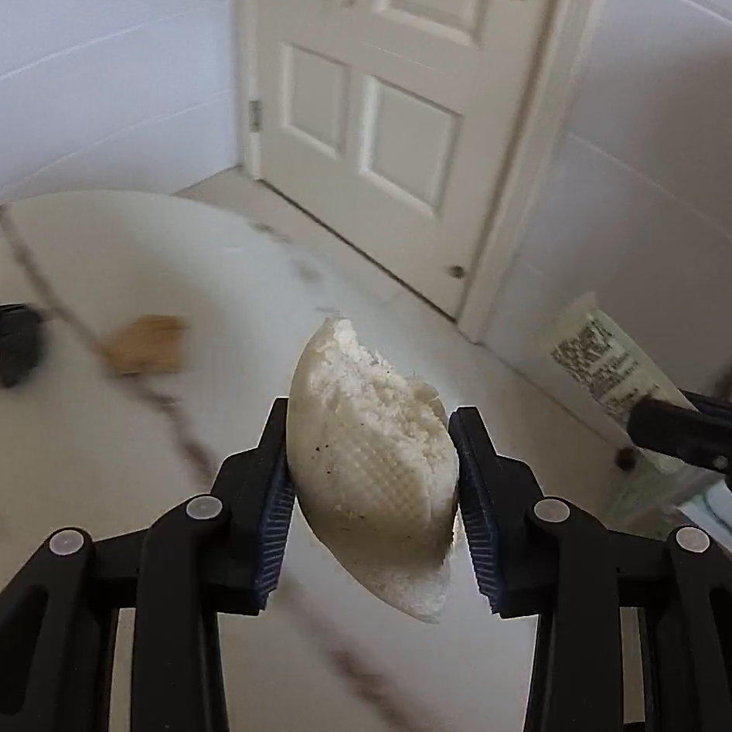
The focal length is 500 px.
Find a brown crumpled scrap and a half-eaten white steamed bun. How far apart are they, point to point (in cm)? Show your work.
Brown crumpled scrap: at (148, 346), depth ≈ 25.7 cm
Half-eaten white steamed bun: at (372, 466), depth ≈ 10.0 cm
Gap across the image ≈ 12.8 cm
Depth gap = 25.7 - 10.0 = 15.7 cm
Straight-line distance = √(gap across the image² + depth gap²) = √(12.8² + 15.7²) = 20.3 cm
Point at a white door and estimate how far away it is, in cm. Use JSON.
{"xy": [403, 50], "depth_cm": 91.3}
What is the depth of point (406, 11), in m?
0.858
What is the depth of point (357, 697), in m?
0.157
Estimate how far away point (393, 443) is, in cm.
10.2
